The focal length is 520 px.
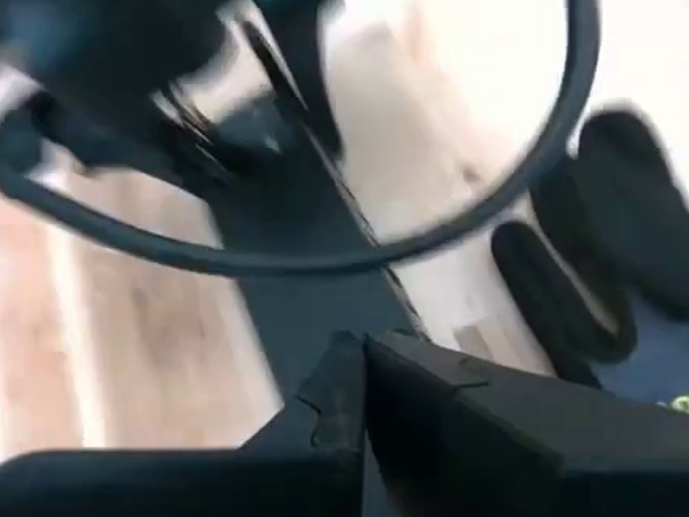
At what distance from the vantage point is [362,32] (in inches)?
10.46

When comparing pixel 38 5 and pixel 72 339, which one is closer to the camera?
pixel 38 5

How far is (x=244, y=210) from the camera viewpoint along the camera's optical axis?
226mm

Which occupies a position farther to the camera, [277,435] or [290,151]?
[290,151]

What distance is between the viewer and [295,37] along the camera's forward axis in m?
0.19

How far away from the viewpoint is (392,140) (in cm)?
24.1

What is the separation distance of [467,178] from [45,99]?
0.559 ft

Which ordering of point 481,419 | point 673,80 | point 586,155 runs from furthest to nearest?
1. point 673,80
2. point 586,155
3. point 481,419

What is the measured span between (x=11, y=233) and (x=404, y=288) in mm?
235

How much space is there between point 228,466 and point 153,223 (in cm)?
25.0

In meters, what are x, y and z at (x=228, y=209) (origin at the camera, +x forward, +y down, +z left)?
(0.227, -0.022, 0.052)

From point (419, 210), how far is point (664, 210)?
0.09 meters

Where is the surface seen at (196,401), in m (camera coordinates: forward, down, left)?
(0.227, 0.064, 0.067)

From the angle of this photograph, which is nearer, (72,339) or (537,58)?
(537,58)

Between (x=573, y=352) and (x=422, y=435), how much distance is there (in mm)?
130

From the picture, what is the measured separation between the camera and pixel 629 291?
184 millimetres

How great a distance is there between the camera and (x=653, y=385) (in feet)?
0.57

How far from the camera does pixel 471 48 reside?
245 mm

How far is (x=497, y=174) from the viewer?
0.22 m

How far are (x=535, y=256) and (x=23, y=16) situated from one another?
0.18m

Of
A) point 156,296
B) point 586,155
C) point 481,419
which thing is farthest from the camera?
point 156,296

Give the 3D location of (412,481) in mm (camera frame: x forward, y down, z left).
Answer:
(76, 33, -10)

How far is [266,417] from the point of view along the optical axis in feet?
0.71
